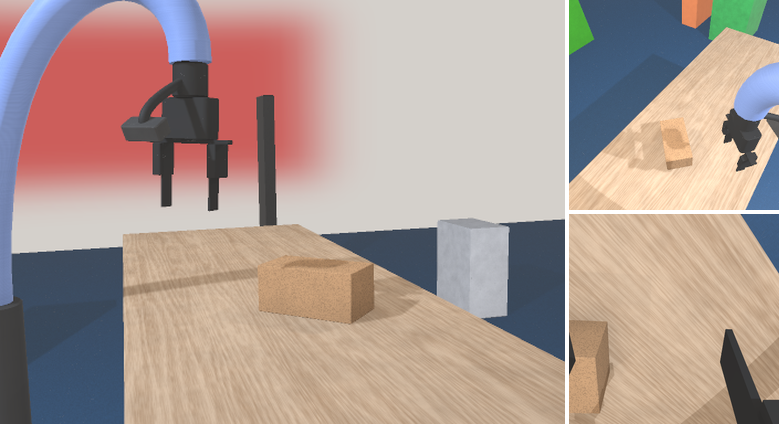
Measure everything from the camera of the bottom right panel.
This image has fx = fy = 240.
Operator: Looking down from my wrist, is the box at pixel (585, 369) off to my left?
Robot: Yes
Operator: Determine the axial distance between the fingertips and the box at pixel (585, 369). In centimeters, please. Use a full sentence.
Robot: Along the tool axis, the box at pixel (585, 369) sits beyond the tool tip by 9.1 cm.
